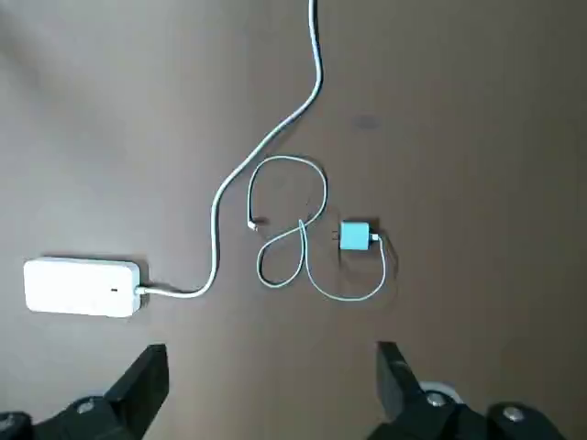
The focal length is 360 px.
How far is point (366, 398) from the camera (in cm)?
62.0
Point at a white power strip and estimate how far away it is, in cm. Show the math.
Location: (78, 286)
Endpoints: (24, 283), (134, 290)
Size in the image = √((134 - 24)² + (290 - 283)²) = 110 px
Actual size ≈ 18.8 cm
Depth = focal length · actual size / size in the image = 360 · 18.8 / 110 = 61.5 cm
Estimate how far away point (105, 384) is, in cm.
63.4
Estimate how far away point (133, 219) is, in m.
0.588
